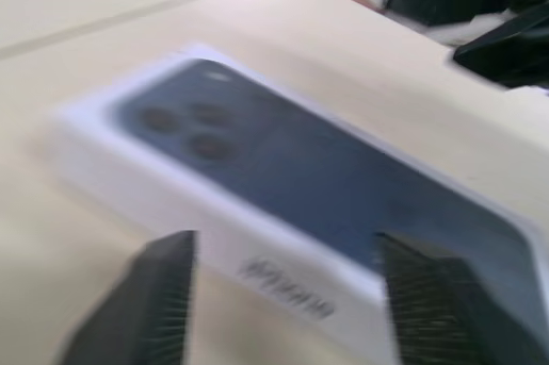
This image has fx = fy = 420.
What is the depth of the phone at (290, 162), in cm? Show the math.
Physical size ~ 16.7 cm
Edge pixels: (151, 87), (540, 299)
Size in the image = sqrt((540 - 151)**2 + (299 - 87)**2) = 443 px
Distance = focal length * physical size / size in the image = 420 * 16.7 / 443 = 15.8 cm
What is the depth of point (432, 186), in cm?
18.3
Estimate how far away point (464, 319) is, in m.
0.07
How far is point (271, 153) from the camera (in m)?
0.16
